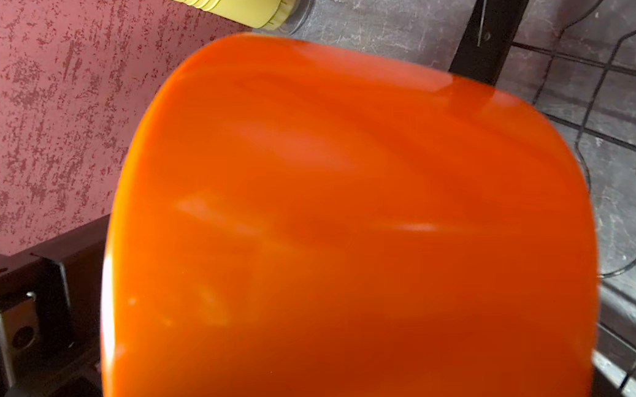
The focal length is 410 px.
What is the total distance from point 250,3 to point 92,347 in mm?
426

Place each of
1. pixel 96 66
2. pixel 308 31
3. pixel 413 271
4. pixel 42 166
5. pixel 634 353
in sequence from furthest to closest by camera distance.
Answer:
pixel 42 166, pixel 96 66, pixel 308 31, pixel 634 353, pixel 413 271

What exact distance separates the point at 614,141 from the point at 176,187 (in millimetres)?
247

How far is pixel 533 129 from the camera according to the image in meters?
0.073

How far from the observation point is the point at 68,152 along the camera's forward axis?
69.3 cm

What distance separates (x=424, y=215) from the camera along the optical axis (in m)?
0.064

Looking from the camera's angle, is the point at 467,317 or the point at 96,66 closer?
the point at 467,317

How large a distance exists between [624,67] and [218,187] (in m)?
0.265

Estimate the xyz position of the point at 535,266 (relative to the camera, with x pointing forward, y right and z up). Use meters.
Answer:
(0.065, 0.035, -0.010)

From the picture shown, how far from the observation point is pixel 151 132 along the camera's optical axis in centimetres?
6.6

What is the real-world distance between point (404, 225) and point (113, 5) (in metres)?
0.684

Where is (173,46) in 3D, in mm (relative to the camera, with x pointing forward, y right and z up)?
(674, -234, 236)

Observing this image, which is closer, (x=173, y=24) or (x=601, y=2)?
(x=601, y=2)

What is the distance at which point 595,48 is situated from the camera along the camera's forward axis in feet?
0.783

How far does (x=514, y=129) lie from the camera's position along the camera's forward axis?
0.072 meters

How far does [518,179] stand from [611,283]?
22.8cm

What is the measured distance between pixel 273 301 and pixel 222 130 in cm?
2.5

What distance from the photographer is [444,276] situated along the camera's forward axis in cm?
6.4

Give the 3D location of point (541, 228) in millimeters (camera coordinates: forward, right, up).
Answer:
(65, 36, -4)

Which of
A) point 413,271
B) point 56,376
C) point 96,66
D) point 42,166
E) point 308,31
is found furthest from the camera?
point 42,166

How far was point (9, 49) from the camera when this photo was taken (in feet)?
1.917

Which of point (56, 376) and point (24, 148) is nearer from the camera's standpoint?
point (56, 376)

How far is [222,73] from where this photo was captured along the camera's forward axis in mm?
70
